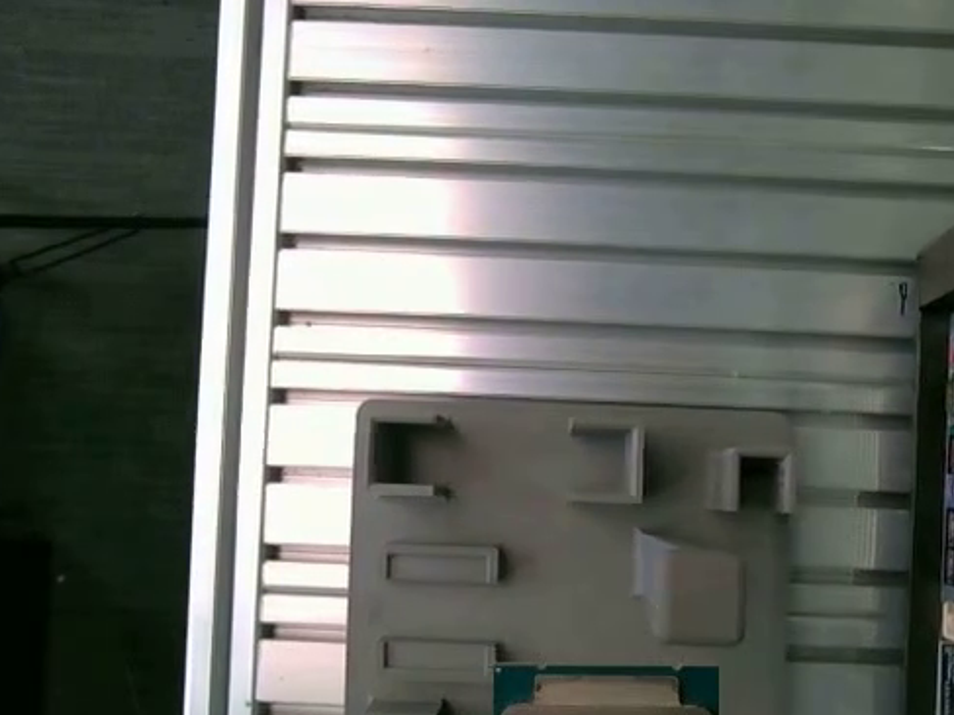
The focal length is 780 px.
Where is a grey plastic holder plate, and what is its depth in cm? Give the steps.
Pixel: (529, 531)
Opposite edges: (350, 605), (781, 620)
Apparent size = sqrt((781 - 350)**2 + (620 - 605)**2) = 431 px
Real size ~ 21.4 cm
Depth = focal length * real size / apparent size = 780 * 21.4 / 431 = 38.7 cm
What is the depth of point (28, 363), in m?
1.252
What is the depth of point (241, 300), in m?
0.400
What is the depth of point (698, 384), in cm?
39.5
